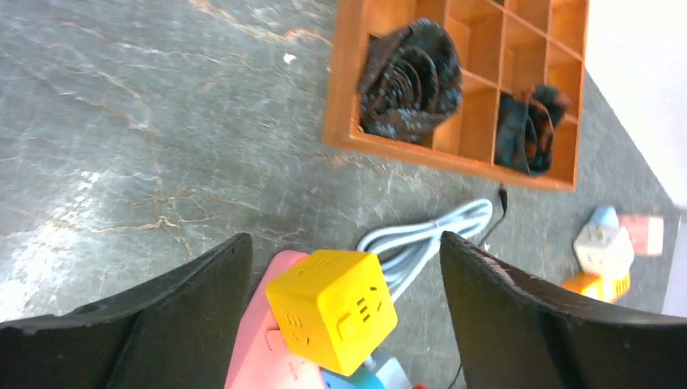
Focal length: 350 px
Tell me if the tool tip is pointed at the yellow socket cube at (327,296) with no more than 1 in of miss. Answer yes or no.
no

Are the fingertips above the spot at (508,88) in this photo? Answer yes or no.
no

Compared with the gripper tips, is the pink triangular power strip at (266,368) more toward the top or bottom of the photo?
bottom

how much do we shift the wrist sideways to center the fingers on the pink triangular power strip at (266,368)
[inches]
2.2 in to the left

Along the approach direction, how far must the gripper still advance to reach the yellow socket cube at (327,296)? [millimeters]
around 5 mm

